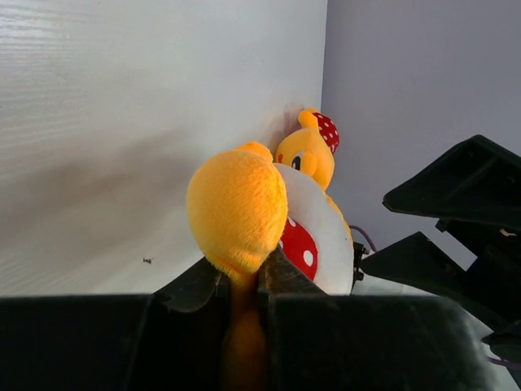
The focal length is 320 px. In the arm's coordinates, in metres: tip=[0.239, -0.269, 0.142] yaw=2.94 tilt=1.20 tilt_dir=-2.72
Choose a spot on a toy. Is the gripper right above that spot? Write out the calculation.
Toy: pixel (236, 195)
Going straight down, the gripper lands at: (67, 199)
Error right in the picture ≈ -0.044 m, ignoring height (the point only appears right of the landing spot because of the viewpoint)
Error up in the picture ≈ 0.034 m
Picture right, in the arm's axes = (cos(yaw), sin(yaw)) = (cos(2.94), sin(2.94)) = (-0.980, 0.200)
Picture up, in the arm's axes = (-sin(yaw), cos(yaw)) = (-0.200, -0.980)
Move = error right × picture right + error up × picture up = -0.044 × (-0.980, 0.200) + 0.034 × (-0.200, -0.980) = (0.036, -0.042) m
New position = tip + move = (0.239, -0.269) + (0.036, -0.042) = (0.275, -0.311) m
Length of the move = √(0.036² + (-0.042)²) = 0.055 m
Lined up (within 0.02 m)? 0.055 ≥ 0.02, so no
